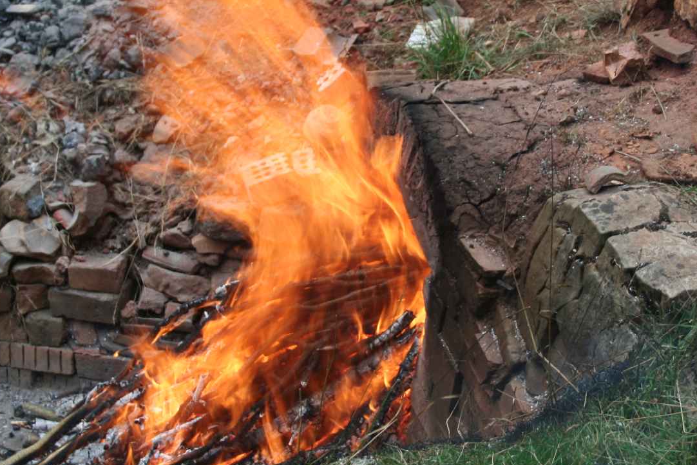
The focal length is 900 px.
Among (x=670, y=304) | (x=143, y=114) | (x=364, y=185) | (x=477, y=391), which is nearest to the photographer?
(x=670, y=304)

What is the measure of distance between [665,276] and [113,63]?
4.19 m

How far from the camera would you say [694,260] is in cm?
293

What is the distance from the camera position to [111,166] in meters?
5.45

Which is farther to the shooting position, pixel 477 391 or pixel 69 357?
pixel 69 357

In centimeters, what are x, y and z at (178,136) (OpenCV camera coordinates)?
(-103, -59, 558)

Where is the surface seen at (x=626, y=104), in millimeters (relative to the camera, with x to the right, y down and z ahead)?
(1277, -589, 4054)

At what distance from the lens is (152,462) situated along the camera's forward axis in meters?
3.94

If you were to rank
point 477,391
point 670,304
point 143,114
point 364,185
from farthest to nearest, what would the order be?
point 143,114
point 364,185
point 477,391
point 670,304

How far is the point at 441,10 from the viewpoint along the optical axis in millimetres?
5564

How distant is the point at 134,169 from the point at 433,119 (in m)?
2.19

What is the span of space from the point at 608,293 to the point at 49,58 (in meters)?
4.43

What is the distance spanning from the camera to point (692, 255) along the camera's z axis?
2968mm

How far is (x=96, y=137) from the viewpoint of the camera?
5.55 m

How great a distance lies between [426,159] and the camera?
3.84 meters

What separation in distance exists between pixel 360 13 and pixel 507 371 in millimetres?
3490

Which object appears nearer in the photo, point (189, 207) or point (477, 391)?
point (477, 391)

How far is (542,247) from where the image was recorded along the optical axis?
3.51 meters

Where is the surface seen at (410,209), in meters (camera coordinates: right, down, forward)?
(0.28, -0.10, 4.04)

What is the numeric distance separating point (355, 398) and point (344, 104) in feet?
5.16

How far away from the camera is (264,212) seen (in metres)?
4.93

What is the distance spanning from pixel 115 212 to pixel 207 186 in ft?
1.83

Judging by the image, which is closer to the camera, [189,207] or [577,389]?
[577,389]
